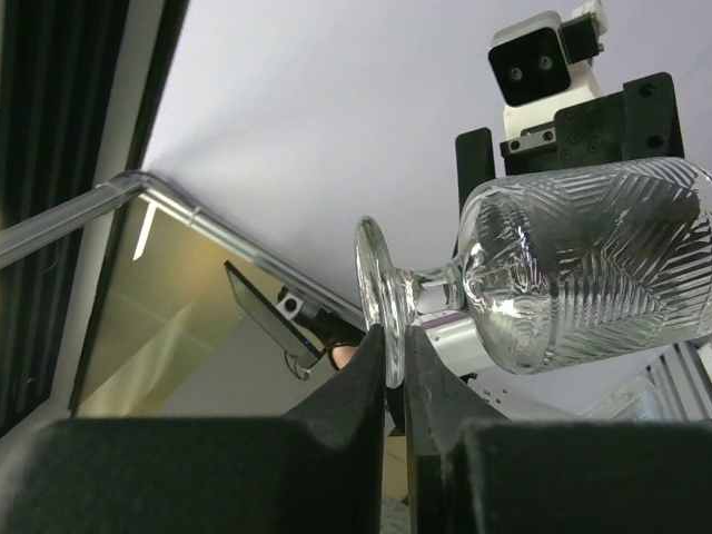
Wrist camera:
Operator: Point <417, 508> or point <638, 43>: which one is farther away from the camera?
Robot: The farther one is point <638, 43>.
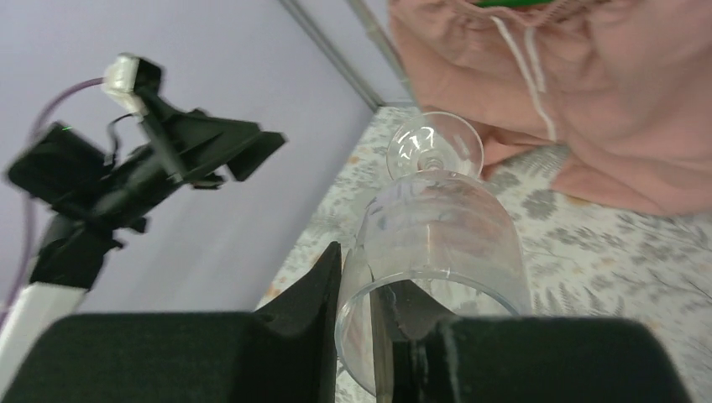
Operator: Point <589, 227> or point <211, 31>: which one is farther away from the camera?
Robot: The farther one is point <211, 31>.
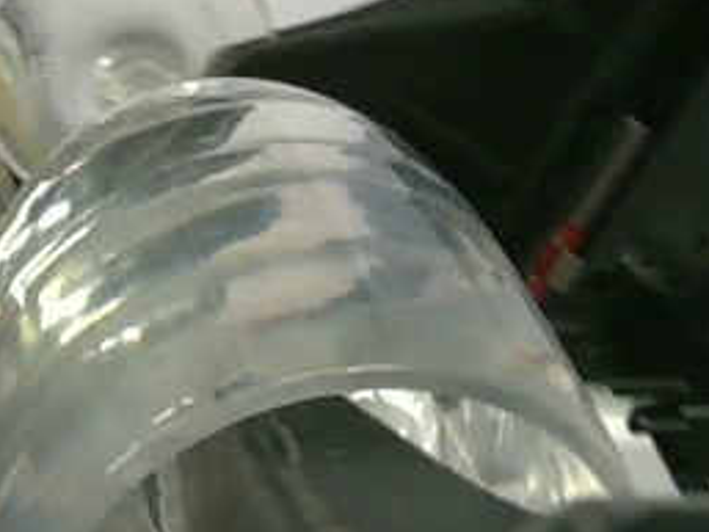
Operator: Point <291, 392> or point <406, 213>: which one is farther away from the camera?
Robot: The farther one is point <406, 213>.
